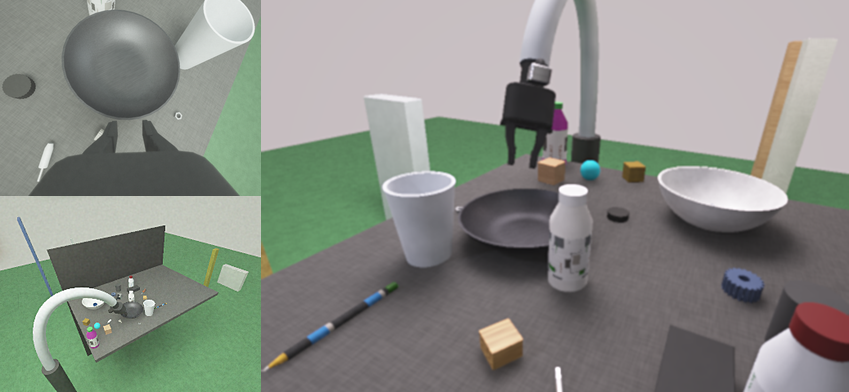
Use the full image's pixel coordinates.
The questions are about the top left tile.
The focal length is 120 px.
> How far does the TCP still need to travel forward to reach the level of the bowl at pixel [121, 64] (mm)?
About 110 mm along the axis.
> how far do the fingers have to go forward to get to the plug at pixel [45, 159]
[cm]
The plug at pixel [45, 159] is 2.1 cm ahead.
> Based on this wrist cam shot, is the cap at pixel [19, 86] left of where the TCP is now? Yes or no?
yes
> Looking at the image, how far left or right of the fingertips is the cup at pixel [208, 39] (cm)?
Looks like 10.7 cm right.
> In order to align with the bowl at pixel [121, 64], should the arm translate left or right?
Confirmed: left.
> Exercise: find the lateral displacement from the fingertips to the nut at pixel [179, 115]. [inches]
It comes to 3.8 in right.
